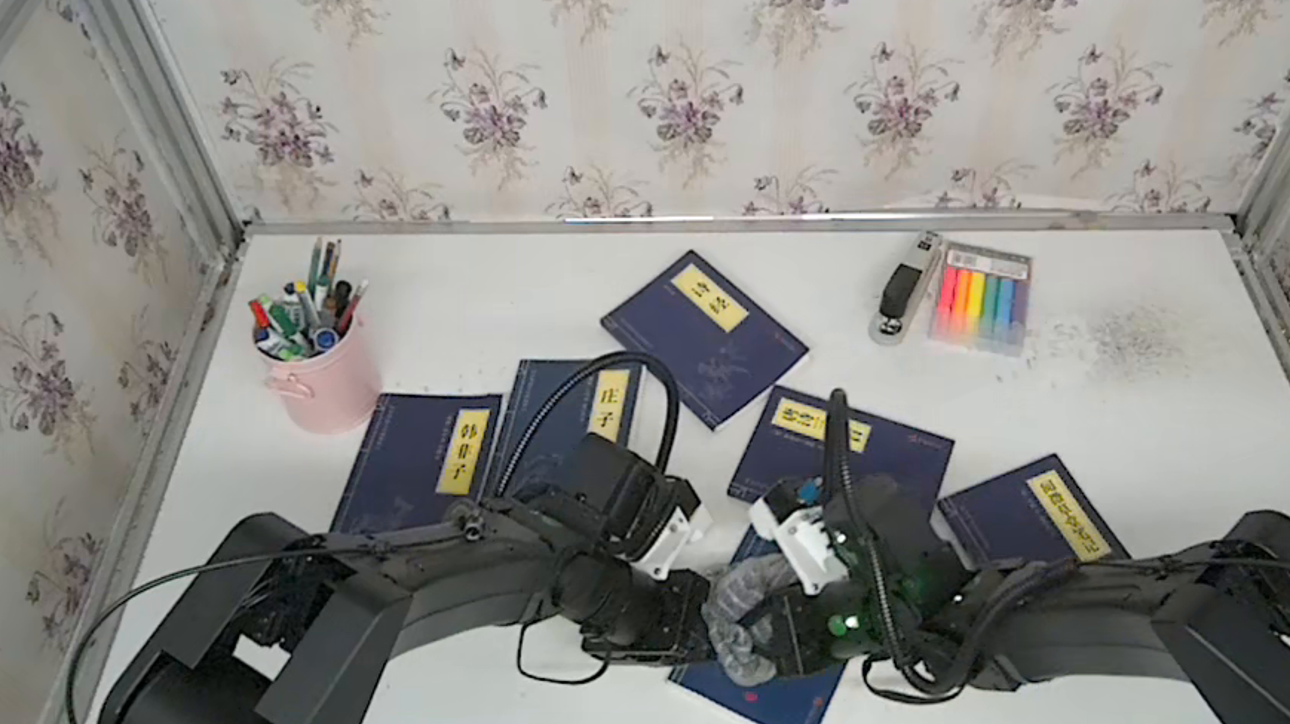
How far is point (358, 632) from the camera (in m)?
0.519
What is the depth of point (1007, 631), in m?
0.659
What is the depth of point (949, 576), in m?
0.742
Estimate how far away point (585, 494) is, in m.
0.772
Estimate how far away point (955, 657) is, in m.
0.697
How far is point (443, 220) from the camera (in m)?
1.271
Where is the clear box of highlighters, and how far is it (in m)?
(981, 297), 1.159 m
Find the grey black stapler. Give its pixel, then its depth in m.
(903, 301), 1.101 m
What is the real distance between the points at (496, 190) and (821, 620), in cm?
65.8
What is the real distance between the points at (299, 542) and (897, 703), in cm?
46.0
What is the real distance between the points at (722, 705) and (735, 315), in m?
0.411
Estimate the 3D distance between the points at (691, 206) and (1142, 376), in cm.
52.4
